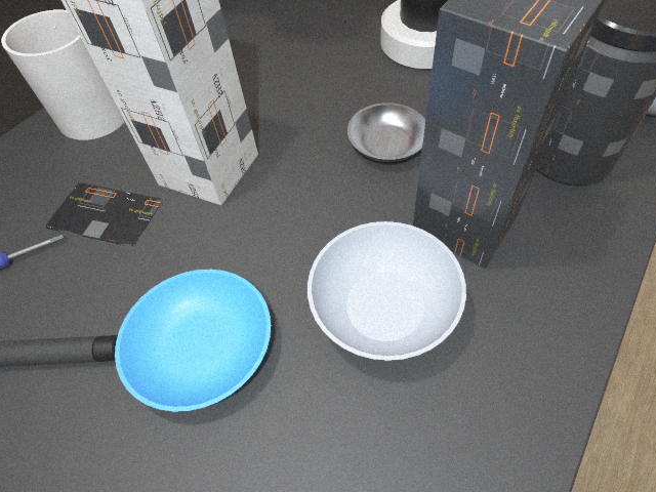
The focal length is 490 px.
Estimate how far the bowl at (386, 131) lies from the jar at (615, 86) in the physical scene. A rough figure will do.
8 in
Estimate how far pixel (647, 77) lies from the card at (105, 214) in the physical scene. A rough figure will do.
18 in
Estimate how far pixel (76, 351) lies from pixel (322, 485) in the physical scene. A rough figure will do.
8 in
Estimate how far pixel (238, 126) lies from pixel (158, 288) in the physical scene. A rough figure will do.
6 in
Estimate how far pixel (590, 162) lies from pixel (120, 203) in the physical scene. A rough figure will do.
16 in
